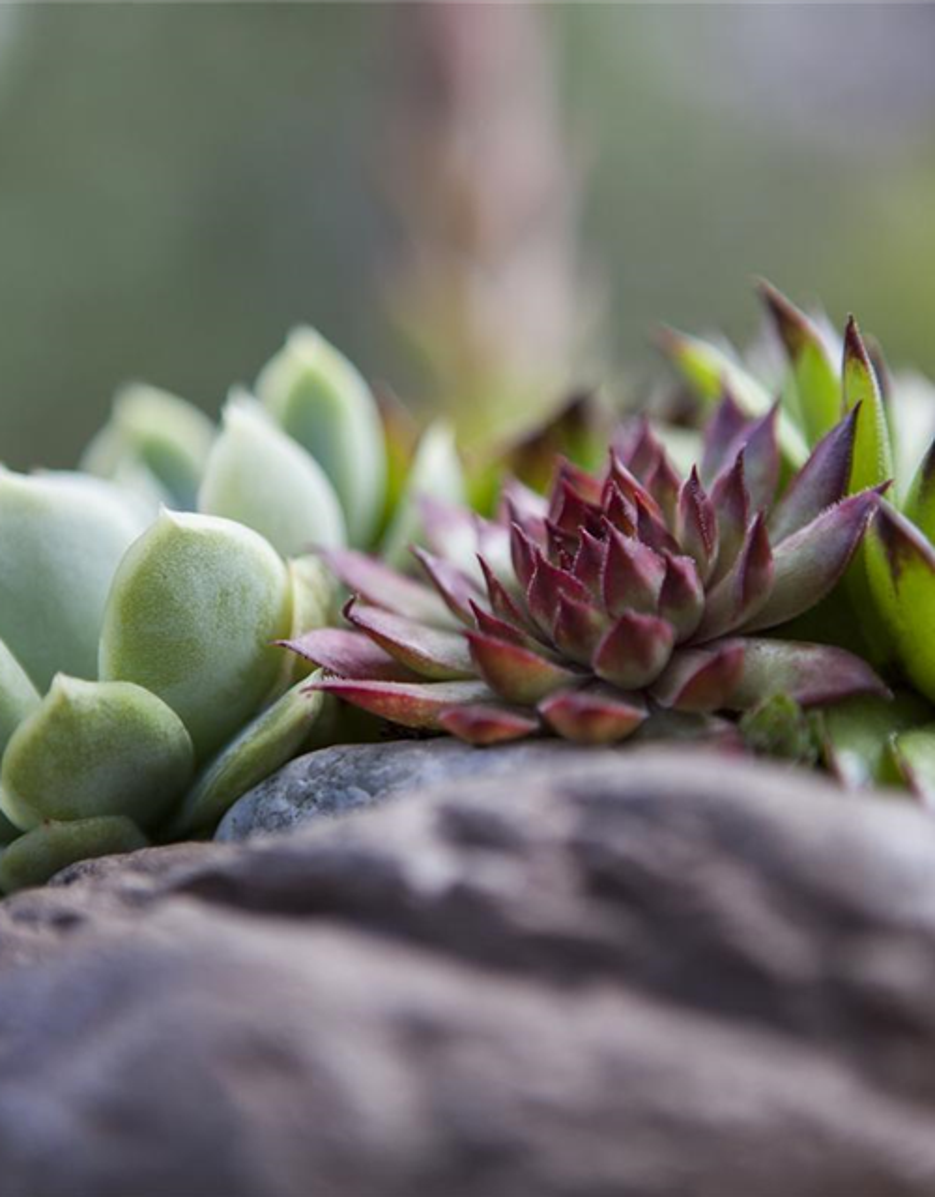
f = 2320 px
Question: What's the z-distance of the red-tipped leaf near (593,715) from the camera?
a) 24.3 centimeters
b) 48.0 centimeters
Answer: a) 24.3 centimeters

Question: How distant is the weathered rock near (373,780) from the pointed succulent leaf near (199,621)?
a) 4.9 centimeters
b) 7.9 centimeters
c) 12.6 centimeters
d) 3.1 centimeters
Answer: d) 3.1 centimeters

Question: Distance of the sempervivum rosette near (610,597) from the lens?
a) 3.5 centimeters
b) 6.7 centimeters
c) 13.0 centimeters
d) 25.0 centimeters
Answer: d) 25.0 centimeters

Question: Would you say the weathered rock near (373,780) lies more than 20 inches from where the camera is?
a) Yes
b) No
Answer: b) No

